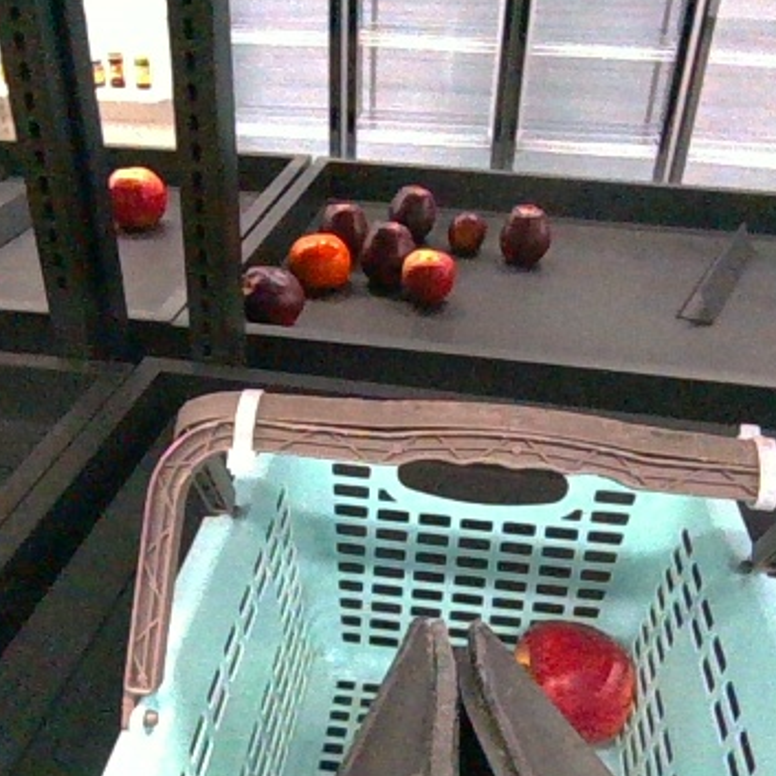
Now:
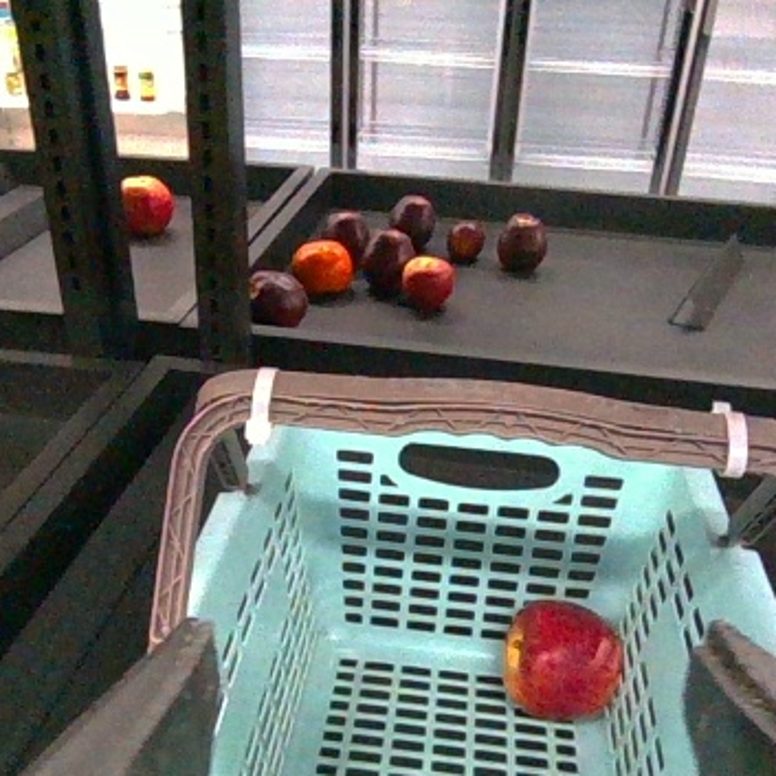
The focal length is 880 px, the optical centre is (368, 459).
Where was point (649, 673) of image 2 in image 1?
[664, 702]
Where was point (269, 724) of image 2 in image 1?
[261, 758]
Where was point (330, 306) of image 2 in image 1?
[328, 302]
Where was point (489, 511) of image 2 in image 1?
[493, 527]
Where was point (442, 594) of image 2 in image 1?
[445, 613]
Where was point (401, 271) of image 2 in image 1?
[400, 265]
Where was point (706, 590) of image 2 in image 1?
[728, 619]
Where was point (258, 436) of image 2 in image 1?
[241, 465]
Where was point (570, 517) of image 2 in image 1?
[579, 533]
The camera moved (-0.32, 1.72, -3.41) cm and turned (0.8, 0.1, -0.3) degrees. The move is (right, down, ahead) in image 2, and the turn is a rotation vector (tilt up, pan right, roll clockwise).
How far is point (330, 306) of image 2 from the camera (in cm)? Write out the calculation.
Match in image 1: (328, 302)
Lens distortion: small
Without the rotation = (328, 302) rotated by (-0.8, -0.1, 0.3) degrees = (327, 314)
Parallax in y = 314 - 306 = 8 px, too small to triangulate
Depth ≈ 124.7 cm
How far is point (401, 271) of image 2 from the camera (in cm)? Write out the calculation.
Match in image 1: (400, 265)
Lens distortion: small
Without the rotation = (400, 265) rotated by (-0.8, -0.1, 0.3) degrees = (399, 278)
Parallax in y = 278 - 271 = 7 px, too small to triangulate
Depth ≈ 126.4 cm
